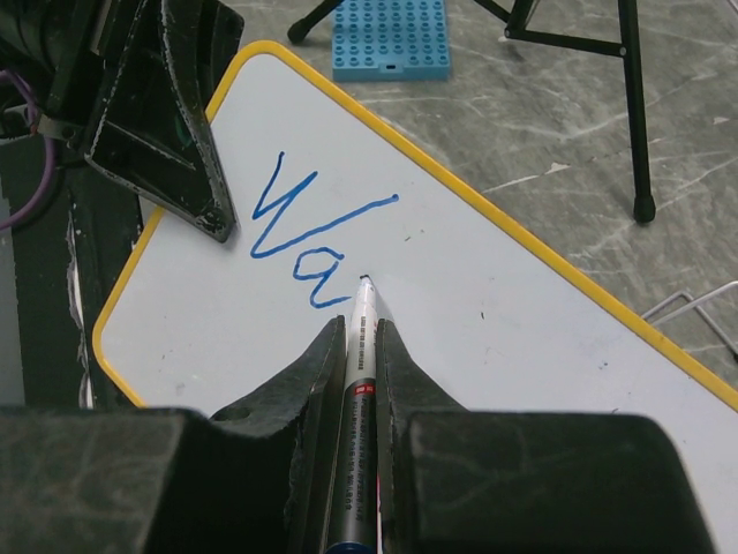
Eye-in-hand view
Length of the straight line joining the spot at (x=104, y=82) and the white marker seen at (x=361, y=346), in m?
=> Around 0.183 metres.
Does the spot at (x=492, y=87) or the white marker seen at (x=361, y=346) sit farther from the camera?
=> The spot at (x=492, y=87).
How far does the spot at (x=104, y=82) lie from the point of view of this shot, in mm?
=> Around 213 millimetres.
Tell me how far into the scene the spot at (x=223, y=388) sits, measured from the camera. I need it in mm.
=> Around 242 millimetres.
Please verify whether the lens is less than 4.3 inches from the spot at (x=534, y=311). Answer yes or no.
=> No.
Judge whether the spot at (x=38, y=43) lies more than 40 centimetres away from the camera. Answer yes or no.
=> No.
